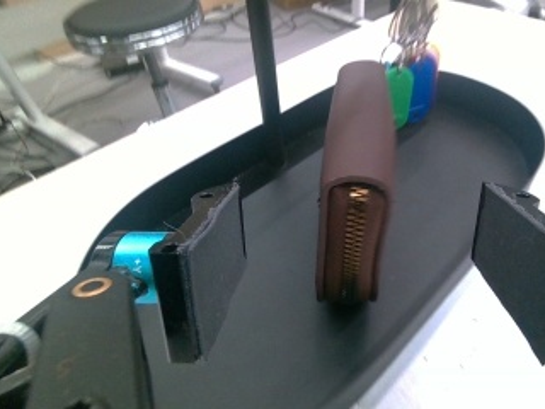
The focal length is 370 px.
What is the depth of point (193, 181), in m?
0.22
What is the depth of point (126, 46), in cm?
81.0
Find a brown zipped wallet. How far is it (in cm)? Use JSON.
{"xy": [355, 176], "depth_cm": 11.9}
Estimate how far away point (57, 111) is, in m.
1.57
